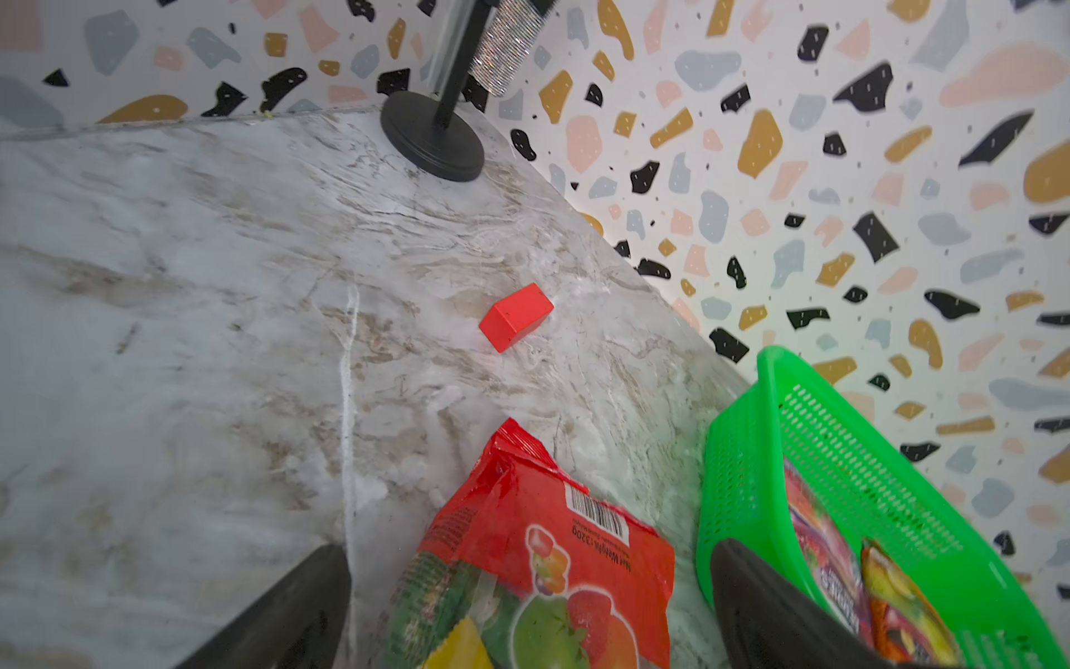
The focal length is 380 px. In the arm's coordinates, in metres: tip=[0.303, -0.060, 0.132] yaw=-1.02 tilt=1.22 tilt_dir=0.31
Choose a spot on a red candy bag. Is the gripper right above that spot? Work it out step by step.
Red candy bag: pixel (536, 581)
Spot straight below the gripper: (419, 599)
Gap right in the picture ≈ 0.049 m
Gap up in the picture ≈ 0.009 m
Picture right, in the arm's axes = (cos(yaw), sin(yaw)) = (cos(-1.02), sin(-1.02)) = (0.523, -0.852)
Picture up, in the arm's axes = (-sin(yaw), cos(yaw)) = (0.852, 0.523)
Move = gap right * picture right + gap up * picture up = 0.049 * (0.523, -0.852) + 0.009 * (0.852, 0.523) = (0.033, -0.037) m
New position = tip + move = (0.303, -0.060) + (0.033, -0.037) = (0.336, -0.097) m
Distance to move = sqrt(0.033^2 + (-0.037)^2) = 0.050 m
Lined up (within 0.02 m)? 0.050 >= 0.02, so no
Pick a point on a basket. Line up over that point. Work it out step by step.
Basket: pixel (793, 419)
Spot straight below the gripper: (419, 599)
Gap right in the picture ≈ 0.355 m
Gap up in the picture ≈ 0.167 m
Picture right, in the arm's axes = (cos(yaw), sin(yaw)) = (cos(-1.02), sin(-1.02)) = (0.523, -0.852)
Picture up, in the arm's axes = (-sin(yaw), cos(yaw)) = (0.852, 0.523)
Move = gap right * picture right + gap up * picture up = 0.355 * (0.523, -0.852) + 0.167 * (0.852, 0.523) = (0.328, -0.215) m
New position = tip + move = (0.303, -0.060) + (0.328, -0.215) = (0.631, -0.275) m
Distance to move = sqrt(0.328^2 + (-0.215)^2) = 0.392 m
Lined up to begin with (within 0.02 m)? 0.392 >= 0.02, so no
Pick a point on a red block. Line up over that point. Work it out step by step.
Red block: pixel (518, 314)
Spot straight below the gripper: (419, 599)
Gap right in the picture ≈ 0.050 m
Gap up in the picture ≈ 0.179 m
Picture right, in the arm's axes = (cos(yaw), sin(yaw)) = (cos(-1.02), sin(-1.02)) = (0.523, -0.852)
Picture up, in the arm's axes = (-sin(yaw), cos(yaw)) = (0.852, 0.523)
Move = gap right * picture right + gap up * picture up = 0.050 * (0.523, -0.852) + 0.179 * (0.852, 0.523) = (0.179, 0.051) m
New position = tip + move = (0.303, -0.060) + (0.179, 0.051) = (0.482, -0.009) m
Distance to move = sqrt(0.179^2 + 0.051^2) = 0.186 m
Lined up to begin with (within 0.02 m)? 0.186 >= 0.02, so no
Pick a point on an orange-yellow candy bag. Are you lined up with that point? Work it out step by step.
Orange-yellow candy bag: pixel (912, 635)
Spot straight below the gripper: (419, 599)
Gap right in the picture ≈ 0.398 m
Gap up in the picture ≈ 0.000 m
Picture right, in the arm's axes = (cos(yaw), sin(yaw)) = (cos(-1.02), sin(-1.02)) = (0.523, -0.852)
Picture up, in the arm's axes = (-sin(yaw), cos(yaw)) = (0.852, 0.523)
Move = gap right * picture right + gap up * picture up = 0.398 * (0.523, -0.852) + 0.000 * (0.852, 0.523) = (0.208, -0.339) m
New position = tip + move = (0.303, -0.060) + (0.208, -0.339) = (0.511, -0.399) m
Distance to move = sqrt(0.208^2 + (-0.339)^2) = 0.398 m
Lined up (within 0.02 m)? 0.398 >= 0.02, so no
